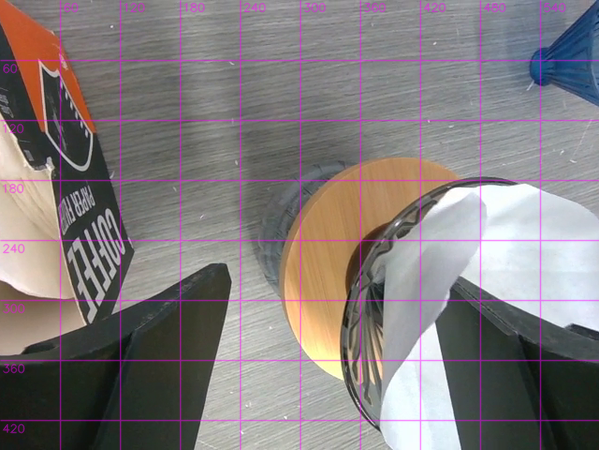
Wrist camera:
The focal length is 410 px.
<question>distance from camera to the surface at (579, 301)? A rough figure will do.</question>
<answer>Roughly 14 centimetres from the viewpoint.</answer>
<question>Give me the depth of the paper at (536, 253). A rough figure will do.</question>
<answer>It's 14 centimetres away.</answer>
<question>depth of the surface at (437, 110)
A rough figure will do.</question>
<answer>Estimated at 31 centimetres.</answer>
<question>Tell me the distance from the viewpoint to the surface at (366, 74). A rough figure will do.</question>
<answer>29 centimetres from the camera.</answer>
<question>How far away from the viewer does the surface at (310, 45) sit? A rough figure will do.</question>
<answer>Close to 28 centimetres.</answer>
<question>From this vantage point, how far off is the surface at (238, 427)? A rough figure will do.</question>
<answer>31 centimetres.</answer>
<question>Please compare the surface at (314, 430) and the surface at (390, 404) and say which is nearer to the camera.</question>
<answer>That would be the surface at (390, 404).</answer>
